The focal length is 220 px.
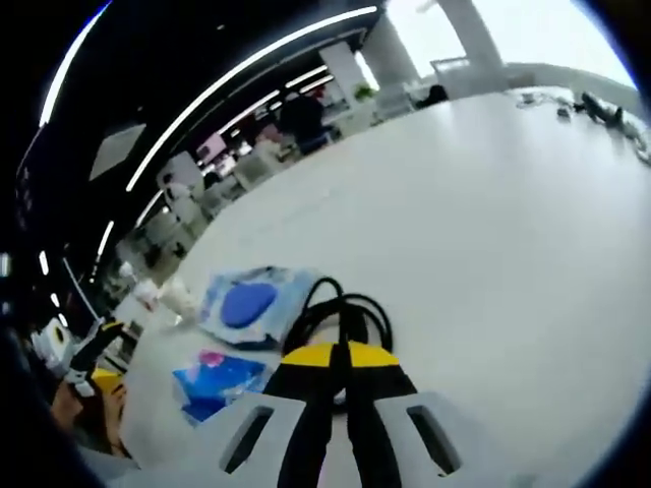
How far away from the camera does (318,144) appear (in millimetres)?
2589

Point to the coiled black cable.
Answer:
[337,311]

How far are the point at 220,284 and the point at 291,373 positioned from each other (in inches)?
12.46

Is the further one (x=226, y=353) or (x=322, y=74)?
(x=322, y=74)

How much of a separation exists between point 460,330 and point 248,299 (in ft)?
0.830

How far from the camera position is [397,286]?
0.642 feet

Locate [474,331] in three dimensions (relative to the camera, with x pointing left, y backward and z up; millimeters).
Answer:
(-102, -127, -61)

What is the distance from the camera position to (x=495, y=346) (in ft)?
0.358

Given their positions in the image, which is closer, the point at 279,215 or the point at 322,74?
the point at 279,215

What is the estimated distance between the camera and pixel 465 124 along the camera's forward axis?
43.3cm

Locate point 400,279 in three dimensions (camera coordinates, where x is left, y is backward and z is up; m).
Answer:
(-0.062, -0.200, -0.029)

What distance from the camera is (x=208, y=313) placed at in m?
0.302

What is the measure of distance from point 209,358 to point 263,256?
205 mm

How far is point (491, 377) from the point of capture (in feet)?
0.312

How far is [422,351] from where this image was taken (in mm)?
138

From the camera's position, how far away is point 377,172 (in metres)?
0.420

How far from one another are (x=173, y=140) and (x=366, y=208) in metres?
5.692

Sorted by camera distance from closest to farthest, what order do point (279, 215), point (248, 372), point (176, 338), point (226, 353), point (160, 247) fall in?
point (248, 372) < point (226, 353) < point (176, 338) < point (279, 215) < point (160, 247)
